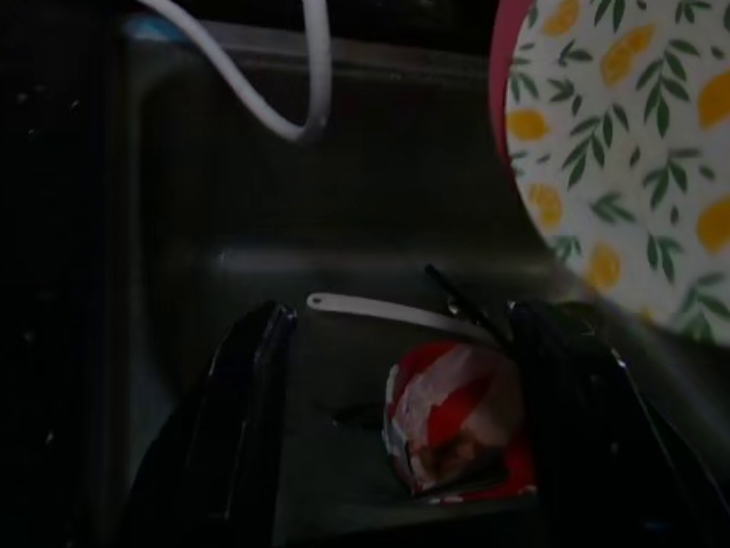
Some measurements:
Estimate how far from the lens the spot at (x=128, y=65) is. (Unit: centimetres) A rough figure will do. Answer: 40
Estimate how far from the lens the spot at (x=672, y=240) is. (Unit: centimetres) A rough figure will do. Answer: 24
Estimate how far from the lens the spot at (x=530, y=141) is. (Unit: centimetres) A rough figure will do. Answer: 28
